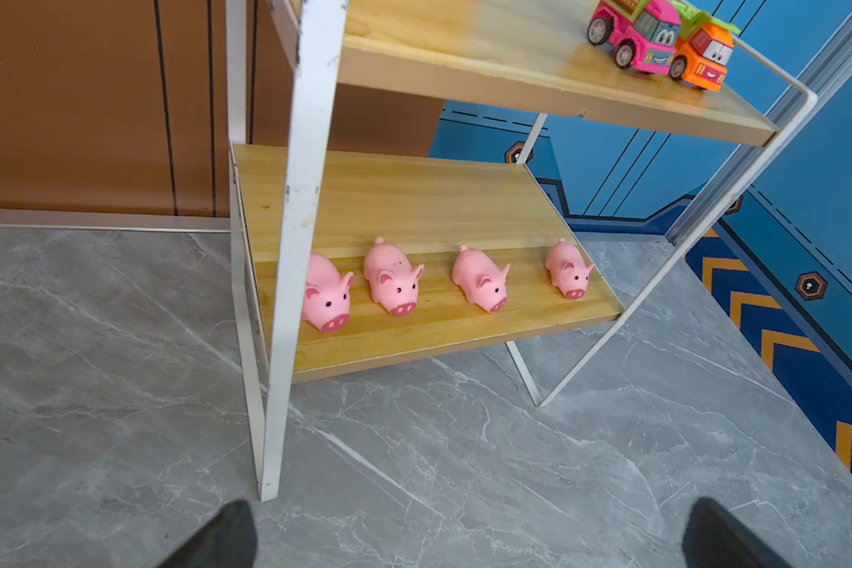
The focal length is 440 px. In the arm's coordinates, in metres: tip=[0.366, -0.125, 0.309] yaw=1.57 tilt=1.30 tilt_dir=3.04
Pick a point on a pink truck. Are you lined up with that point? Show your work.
Pink truck: at (636, 32)
Spot straight below the gripper: below the image
Error right in the image ≈ 0.066 m
Error up in the image ≈ 0.203 m
Image right, in the arm's axes = (cos(yaw), sin(yaw)) = (cos(1.57), sin(1.57)) = (0.001, 1.000)
Image up, in the arm's axes = (-sin(yaw), cos(yaw)) = (-1.000, 0.001)
Move = error right × image right + error up × image up = 0.066 × (0.001, 1.000) + 0.203 × (-1.000, 0.001) = (-0.203, 0.066) m
New position = tip + move = (0.366, -0.125) + (-0.203, 0.066) = (0.163, -0.059) m
Distance to move = √((-0.203)² + 0.066²) = 0.213 m
Lined up (within 0.02 m)? 0.213 ≥ 0.02, so no
